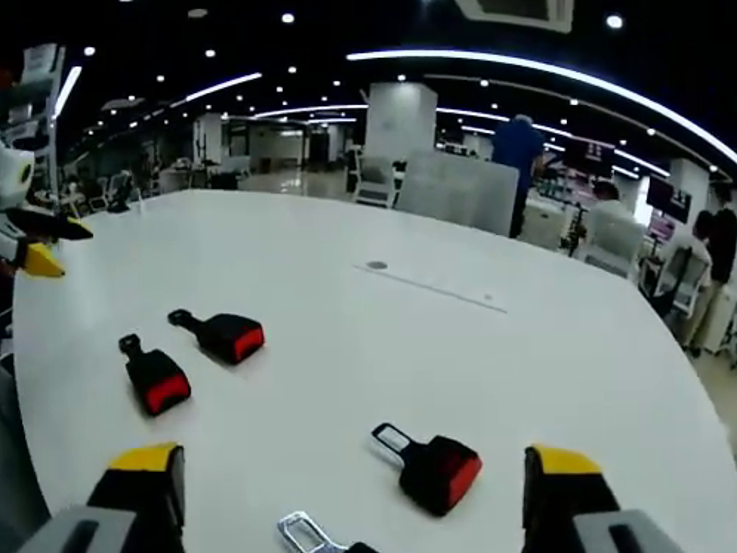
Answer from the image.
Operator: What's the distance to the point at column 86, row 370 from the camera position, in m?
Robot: 0.235 m
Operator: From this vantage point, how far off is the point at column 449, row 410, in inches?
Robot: 10.4 in
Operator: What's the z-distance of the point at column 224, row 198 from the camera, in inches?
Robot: 50.8 in
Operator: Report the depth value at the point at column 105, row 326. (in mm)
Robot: 319 mm
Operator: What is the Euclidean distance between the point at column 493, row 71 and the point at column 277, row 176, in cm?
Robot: 452.0 cm
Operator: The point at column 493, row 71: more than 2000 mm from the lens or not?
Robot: yes
